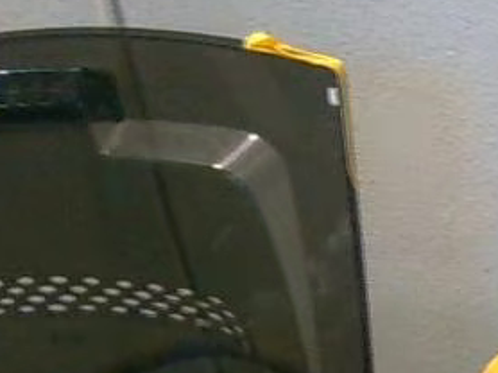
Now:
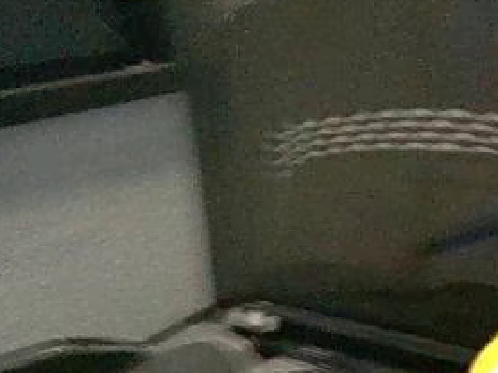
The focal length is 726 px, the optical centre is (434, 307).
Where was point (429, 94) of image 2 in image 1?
[29, 265]
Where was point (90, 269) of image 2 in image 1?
out of view
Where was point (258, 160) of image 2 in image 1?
out of view
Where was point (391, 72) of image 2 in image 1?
out of view
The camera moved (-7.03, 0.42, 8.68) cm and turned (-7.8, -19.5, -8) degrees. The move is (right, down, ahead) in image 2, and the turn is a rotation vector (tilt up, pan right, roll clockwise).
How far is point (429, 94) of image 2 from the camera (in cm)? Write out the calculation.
In image 1: (29, 265)
Lens distortion: small
Corrected for the turn = (29, 265) rotated by (7.8, 19.5, 8) degrees = (320, 140)
Parallax in x = 320 − 429 = -109 px
Pixels from centre = 320 − 434 = -114 px
Depth = (focal length × move right − pixels from centre × move ahead) / parallax = (726 × (-7.03) − (-114) × 8.68) / (-109) = (-5103.78 − (-989.52)) / (-109) = -4114.26 / (-109) = 37.7 cm
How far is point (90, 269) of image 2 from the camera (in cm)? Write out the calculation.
In image 1: out of view, so can't triangulate
Depth ≈ 63.0 cm
